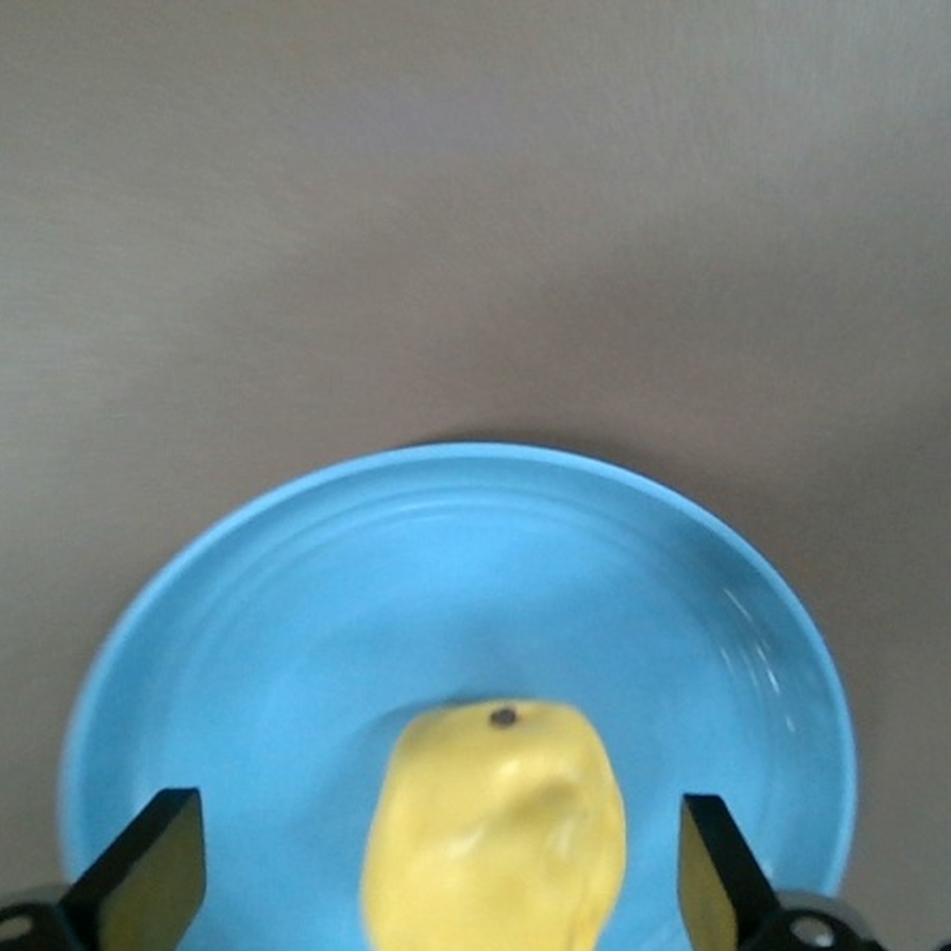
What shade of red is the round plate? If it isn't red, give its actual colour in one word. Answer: Blue
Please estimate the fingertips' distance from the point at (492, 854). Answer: 2.3 cm
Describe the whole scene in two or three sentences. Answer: A yellow, lumpy object with a dark spot at its far end rests on a round blue plate, which sits on a plain greyish-brown surface. Two dark gripper fingers with yellowish inner pads reach in from the bottom corners, one on either side of the yellow object. The rest of the surface in view is empty.
